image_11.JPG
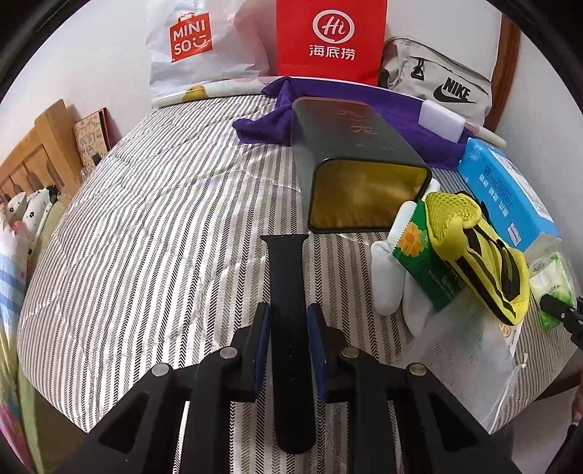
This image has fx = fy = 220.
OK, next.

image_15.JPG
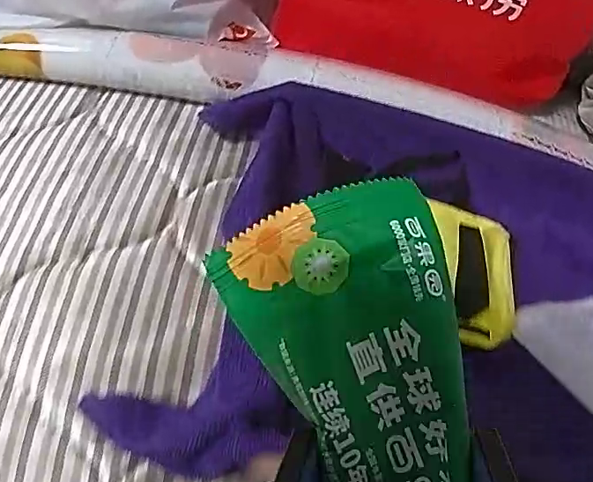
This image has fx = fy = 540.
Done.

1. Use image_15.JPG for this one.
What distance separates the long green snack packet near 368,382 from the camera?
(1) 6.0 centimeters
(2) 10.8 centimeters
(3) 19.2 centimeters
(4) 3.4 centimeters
2
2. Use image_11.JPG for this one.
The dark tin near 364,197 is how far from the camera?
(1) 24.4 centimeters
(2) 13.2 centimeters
2
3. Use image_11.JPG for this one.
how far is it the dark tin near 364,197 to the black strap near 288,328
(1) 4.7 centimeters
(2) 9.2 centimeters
2
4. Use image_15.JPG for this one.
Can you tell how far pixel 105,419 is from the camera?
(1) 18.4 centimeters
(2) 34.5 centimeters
1
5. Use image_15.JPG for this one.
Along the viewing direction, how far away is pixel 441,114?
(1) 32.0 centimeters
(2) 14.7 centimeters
1
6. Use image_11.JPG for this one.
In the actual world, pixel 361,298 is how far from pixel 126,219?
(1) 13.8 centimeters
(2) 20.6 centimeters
2
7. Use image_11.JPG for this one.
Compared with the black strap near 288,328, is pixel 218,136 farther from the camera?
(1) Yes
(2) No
1
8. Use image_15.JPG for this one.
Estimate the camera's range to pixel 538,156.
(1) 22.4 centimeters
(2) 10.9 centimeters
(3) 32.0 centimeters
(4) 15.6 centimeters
3
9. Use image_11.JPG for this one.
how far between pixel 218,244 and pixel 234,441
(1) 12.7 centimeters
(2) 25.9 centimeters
1
